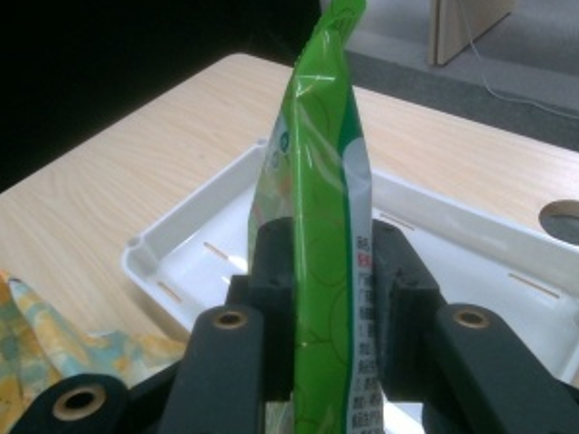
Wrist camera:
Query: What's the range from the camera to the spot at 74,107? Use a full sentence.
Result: The spot at 74,107 appears at a camera distance of 1.009 m.
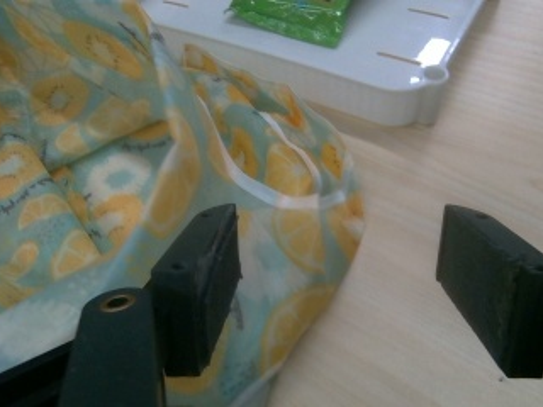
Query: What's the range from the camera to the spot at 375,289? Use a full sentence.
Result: The spot at 375,289 appears at a camera distance of 0.193 m.
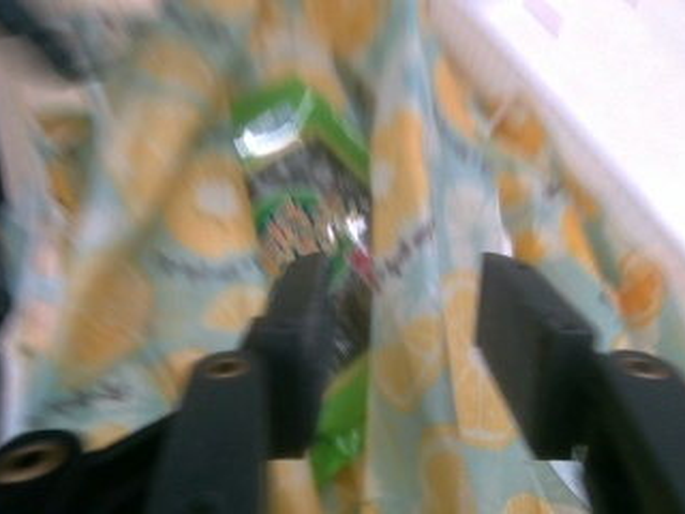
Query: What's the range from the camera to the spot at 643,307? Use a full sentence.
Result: The spot at 643,307 appears at a camera distance of 0.195 m.
